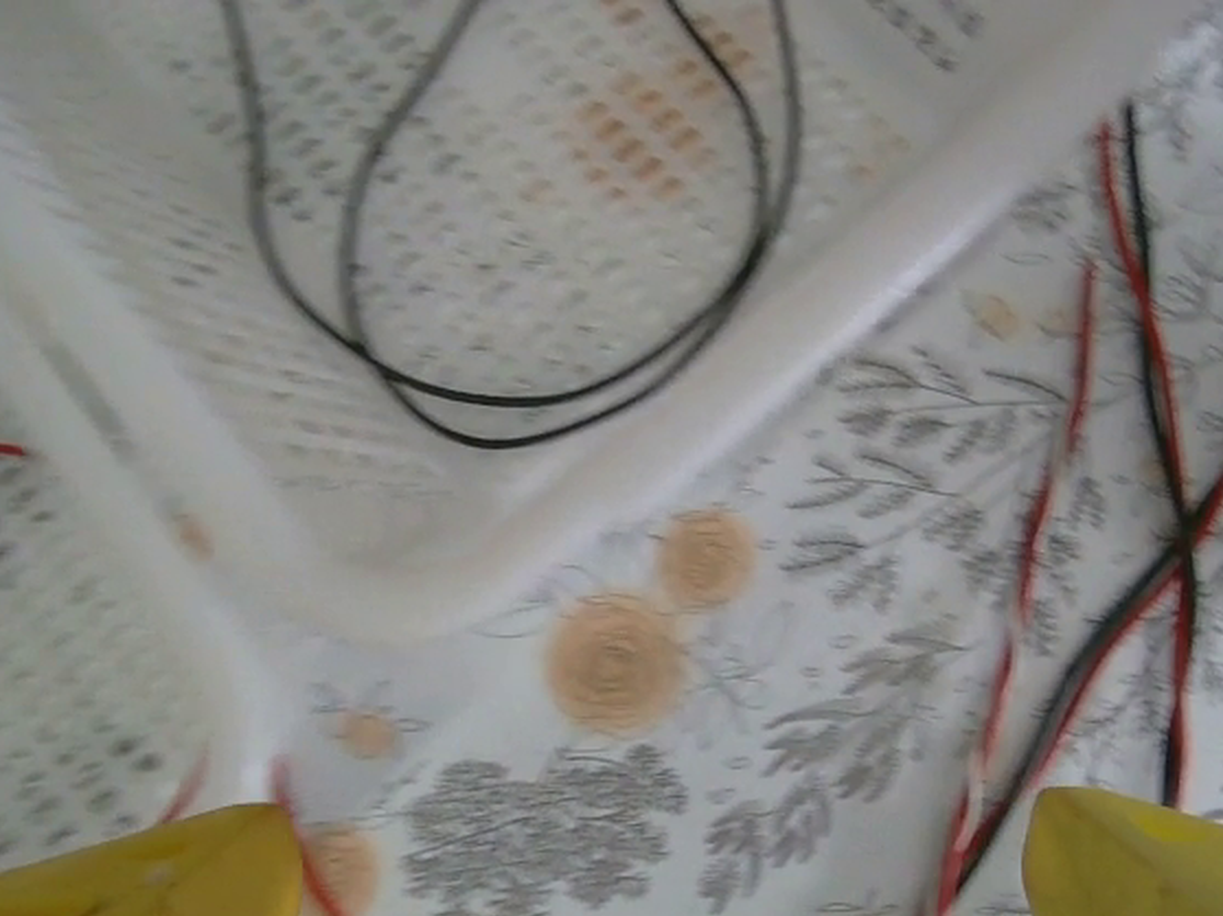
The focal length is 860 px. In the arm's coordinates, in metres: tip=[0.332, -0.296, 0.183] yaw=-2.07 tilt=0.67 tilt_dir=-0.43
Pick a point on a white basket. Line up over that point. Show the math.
White basket: at (531, 250)
Going straight down, the gripper lands at: (686, 760)
Gap right in the image: about -0.047 m
Gap up in the image: about 0.159 m
Image right, in the arm's axes = (cos(yaw), sin(yaw)) = (cos(-2.07), sin(-2.07)) = (-0.479, -0.878)
Image up, in the arm's axes = (-sin(yaw), cos(yaw)) = (0.878, -0.479)
Move = gap right * image right + gap up * image up = -0.047 * (-0.479, -0.878) + 0.159 * (0.878, -0.479) = (0.162, -0.035) m
New position = tip + move = (0.332, -0.296) + (0.162, -0.035) = (0.494, -0.331) m
Distance to move = sqrt(0.162^2 + (-0.035)^2) = 0.166 m
Lined up already (within 0.02 m)? 0.166 >= 0.02, so no
